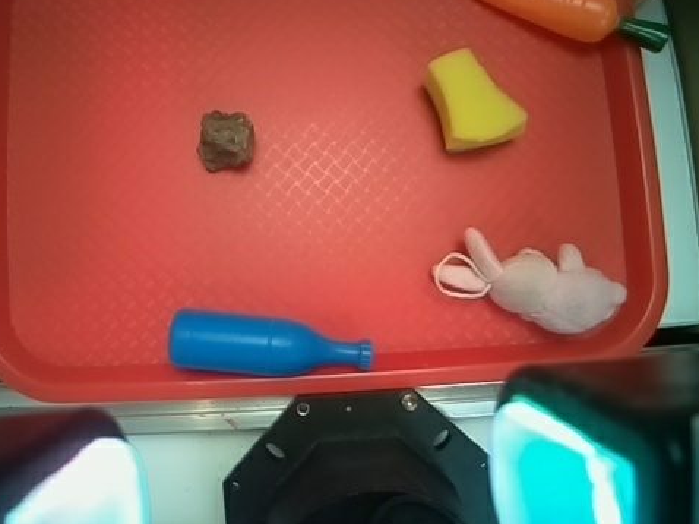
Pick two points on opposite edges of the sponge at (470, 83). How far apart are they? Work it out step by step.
Physical span ≈ 6.3 cm
Edges: (459, 50), (490, 145)
Span in pixels = √((490 − 459)² + (145 − 50)²) = 100 px
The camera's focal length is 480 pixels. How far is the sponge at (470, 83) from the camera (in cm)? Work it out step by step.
Depth = focal length × physical span ÷ span in pixels = 480 × 6.3 ÷ 100 = 30.2 cm
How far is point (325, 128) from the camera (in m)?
0.308
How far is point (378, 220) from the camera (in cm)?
30.5
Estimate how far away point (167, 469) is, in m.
0.296
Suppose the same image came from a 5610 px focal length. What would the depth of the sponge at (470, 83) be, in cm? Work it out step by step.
Depth = focal length × physical span ÷ span in pixels = 5610 × 6.3 ÷ 100 = 353.4 cm
